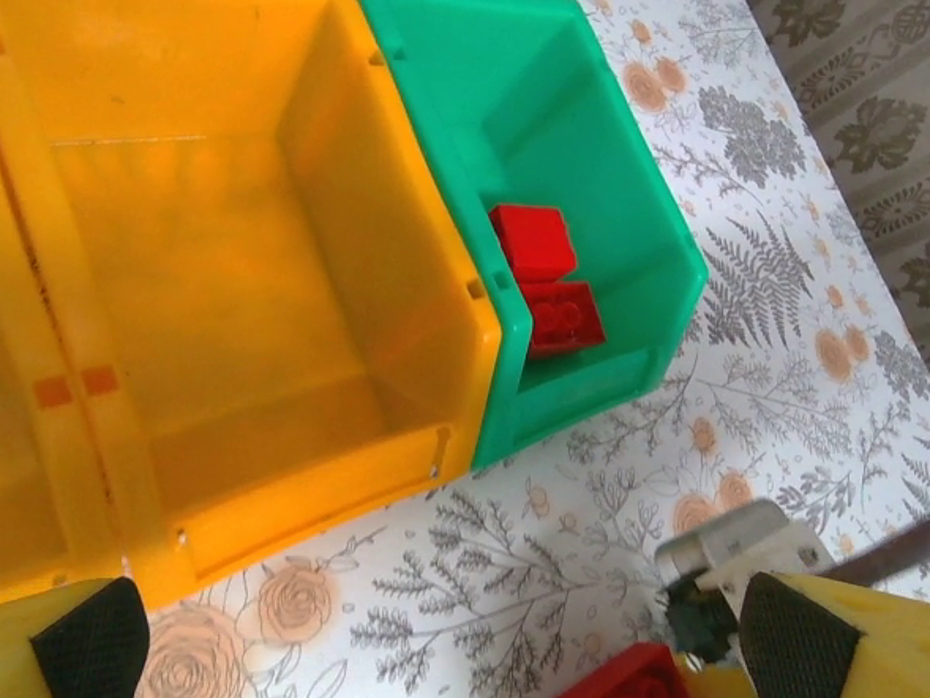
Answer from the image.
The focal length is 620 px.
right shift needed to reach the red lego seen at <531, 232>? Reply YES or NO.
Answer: YES.
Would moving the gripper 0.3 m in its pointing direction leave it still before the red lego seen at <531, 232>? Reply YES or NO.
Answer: NO.
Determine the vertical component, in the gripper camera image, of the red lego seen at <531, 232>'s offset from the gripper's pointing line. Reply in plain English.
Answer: About 0.009 m up.
